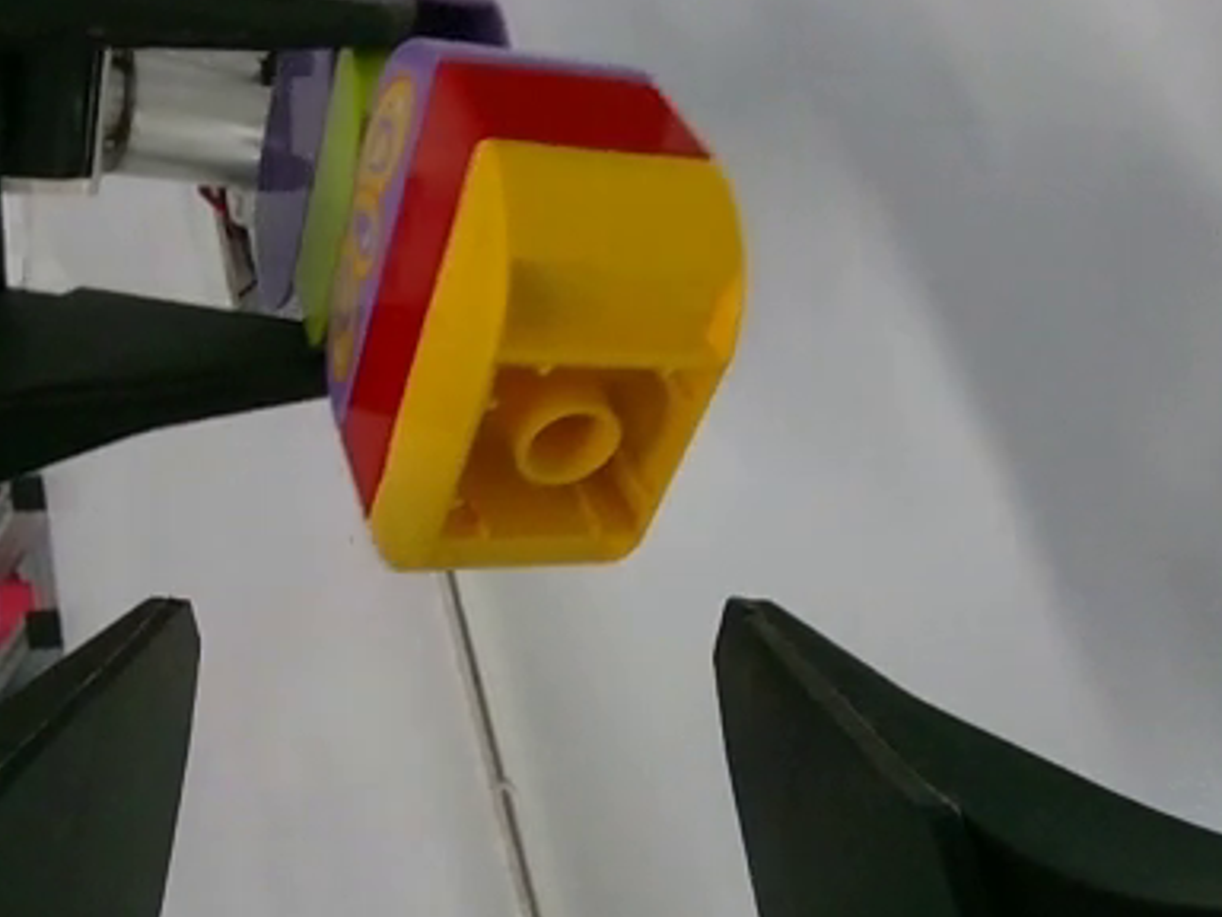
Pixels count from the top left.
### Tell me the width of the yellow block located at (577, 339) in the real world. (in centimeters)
3.5 cm or so.

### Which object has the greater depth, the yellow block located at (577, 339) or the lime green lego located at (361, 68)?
Probably the lime green lego.

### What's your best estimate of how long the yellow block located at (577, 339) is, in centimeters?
5.4 cm, roughly.

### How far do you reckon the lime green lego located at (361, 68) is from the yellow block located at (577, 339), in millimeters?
Roughly 70 mm in a straight line.

